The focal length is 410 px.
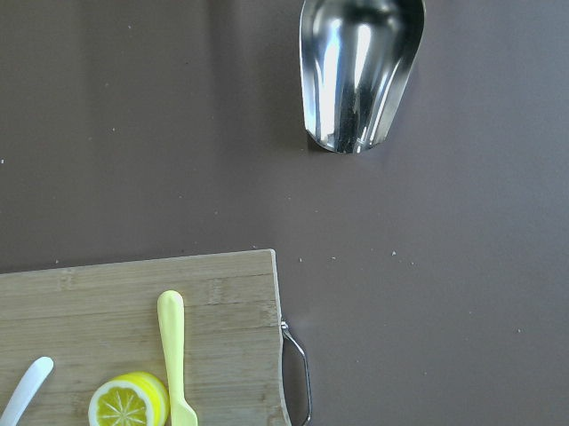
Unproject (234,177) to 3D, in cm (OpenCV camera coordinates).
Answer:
(-4.6, -3.0, 37.0)

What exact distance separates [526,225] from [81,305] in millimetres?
391

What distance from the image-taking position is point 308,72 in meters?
0.335

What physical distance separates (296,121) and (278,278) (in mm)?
141

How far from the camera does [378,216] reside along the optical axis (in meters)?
0.357

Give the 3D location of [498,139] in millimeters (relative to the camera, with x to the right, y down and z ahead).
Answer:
(181, -61, 349)

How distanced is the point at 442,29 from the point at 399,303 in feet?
0.786

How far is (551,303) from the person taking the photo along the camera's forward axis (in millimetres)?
343

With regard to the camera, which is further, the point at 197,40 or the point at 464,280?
the point at 197,40

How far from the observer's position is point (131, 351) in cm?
35.8

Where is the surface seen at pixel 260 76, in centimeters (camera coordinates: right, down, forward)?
(-2.3, -12.1, 36.9)

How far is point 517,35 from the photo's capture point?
0.349 metres

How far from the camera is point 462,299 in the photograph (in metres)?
0.350

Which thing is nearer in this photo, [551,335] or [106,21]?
[551,335]

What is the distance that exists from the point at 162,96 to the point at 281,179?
134 mm

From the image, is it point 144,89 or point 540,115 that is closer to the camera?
point 540,115

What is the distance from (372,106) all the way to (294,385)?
247 mm

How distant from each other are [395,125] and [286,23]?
0.133 meters

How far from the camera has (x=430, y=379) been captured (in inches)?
13.81

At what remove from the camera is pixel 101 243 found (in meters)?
0.379

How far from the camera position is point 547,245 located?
344 millimetres
